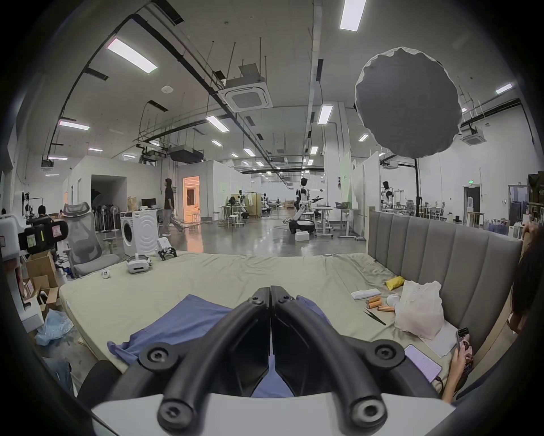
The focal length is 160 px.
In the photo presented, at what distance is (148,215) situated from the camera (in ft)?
7.857

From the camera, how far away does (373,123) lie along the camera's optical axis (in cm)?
88.8

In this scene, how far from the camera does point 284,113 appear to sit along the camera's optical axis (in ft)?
21.181

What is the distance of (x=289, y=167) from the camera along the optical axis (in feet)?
26.186

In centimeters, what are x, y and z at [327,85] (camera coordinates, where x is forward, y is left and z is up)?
(434.1, -202.0, 485.4)

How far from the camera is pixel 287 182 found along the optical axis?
7746mm

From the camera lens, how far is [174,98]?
448.5 cm

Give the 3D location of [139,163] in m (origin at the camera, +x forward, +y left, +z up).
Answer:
(5.751, 6.391, 2.654)

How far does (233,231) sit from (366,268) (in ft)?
15.205

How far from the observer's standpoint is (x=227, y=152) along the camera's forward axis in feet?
25.857

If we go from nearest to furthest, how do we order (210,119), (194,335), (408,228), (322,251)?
(194,335)
(408,228)
(322,251)
(210,119)

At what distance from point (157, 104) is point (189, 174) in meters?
3.864

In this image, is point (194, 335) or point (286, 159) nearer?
point (194, 335)

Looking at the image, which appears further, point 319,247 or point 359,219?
point 359,219

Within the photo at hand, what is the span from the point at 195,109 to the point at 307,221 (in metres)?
6.609

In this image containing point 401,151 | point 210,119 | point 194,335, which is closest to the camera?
point 194,335

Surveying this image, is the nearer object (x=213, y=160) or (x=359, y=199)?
(x=359, y=199)

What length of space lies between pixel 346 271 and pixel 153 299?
3.542 ft

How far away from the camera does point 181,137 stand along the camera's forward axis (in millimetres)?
6637

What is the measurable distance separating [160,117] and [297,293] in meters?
8.903

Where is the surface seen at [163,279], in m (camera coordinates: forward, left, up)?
(0.796, 0.662, -0.370)

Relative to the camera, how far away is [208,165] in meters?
7.062

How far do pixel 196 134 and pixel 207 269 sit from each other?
8411 millimetres
